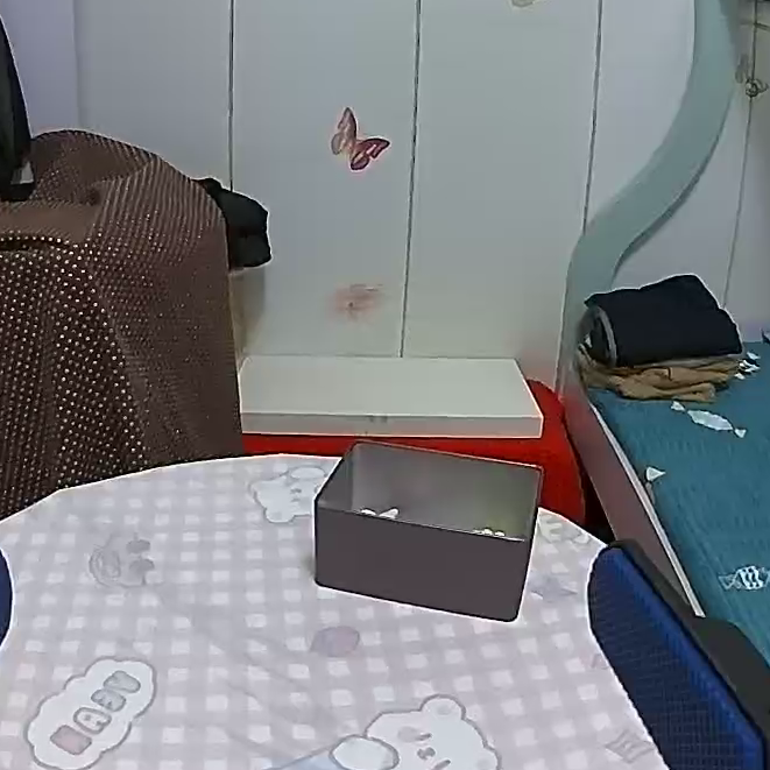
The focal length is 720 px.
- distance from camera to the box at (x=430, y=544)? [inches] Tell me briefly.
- The depth at the box at (x=430, y=544) is 17.1 inches.
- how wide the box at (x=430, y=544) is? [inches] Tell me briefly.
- The box at (x=430, y=544) has a width of 5.5 inches.
